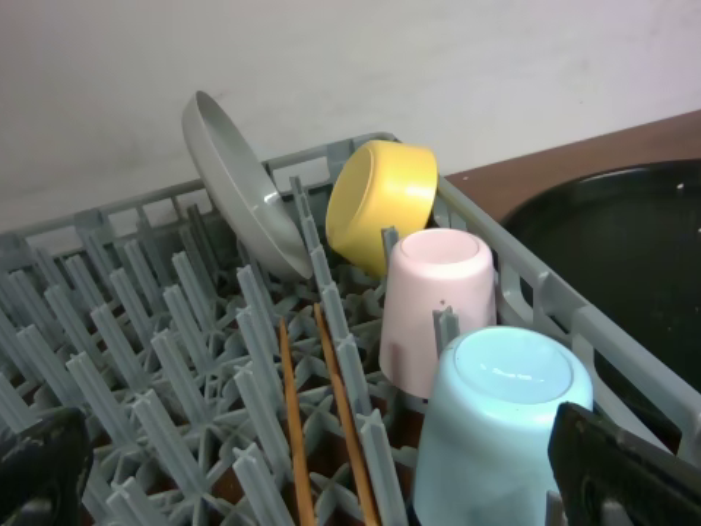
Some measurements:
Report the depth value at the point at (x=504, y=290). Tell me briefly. It's about 283 millimeters away.
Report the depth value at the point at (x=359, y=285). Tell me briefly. It's about 416 millimeters away.
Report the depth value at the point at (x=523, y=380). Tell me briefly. It's about 181 millimeters away.
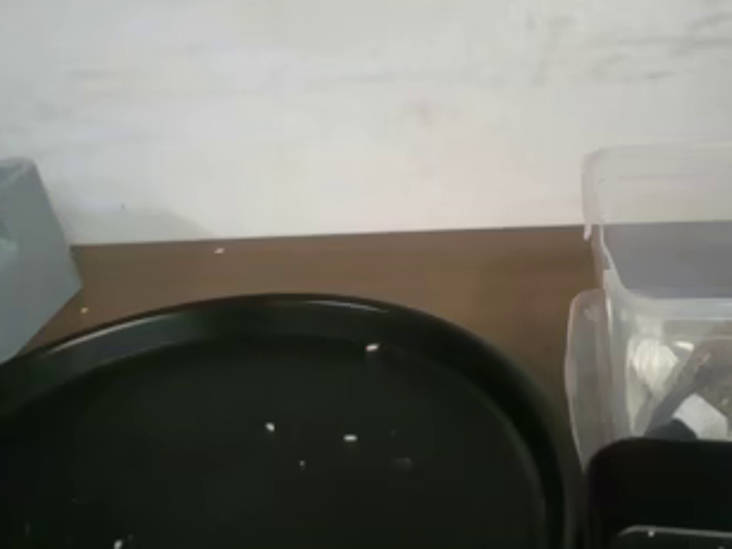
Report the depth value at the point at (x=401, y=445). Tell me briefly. It's about 386 millimeters away.
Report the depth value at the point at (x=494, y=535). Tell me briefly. It's about 323 millimeters away.
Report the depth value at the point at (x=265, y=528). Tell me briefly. It's about 345 millimeters away.
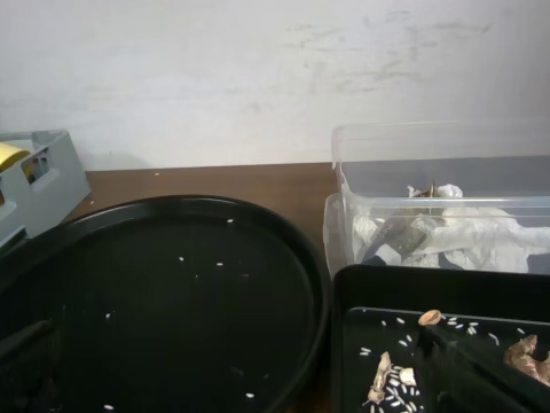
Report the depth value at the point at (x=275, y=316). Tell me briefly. It's about 329 millimeters away.
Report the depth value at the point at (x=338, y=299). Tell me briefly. It's about 315 millimeters away.
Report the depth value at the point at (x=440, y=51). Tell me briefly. It's about 533 millimeters away.
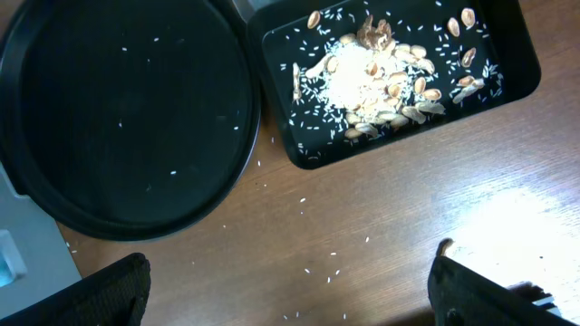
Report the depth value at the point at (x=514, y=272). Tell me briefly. It's about 341 millimeters away.
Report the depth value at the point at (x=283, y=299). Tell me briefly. It's about 376 millimeters away.
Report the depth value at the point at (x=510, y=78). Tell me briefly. It's about 323 millimeters away.
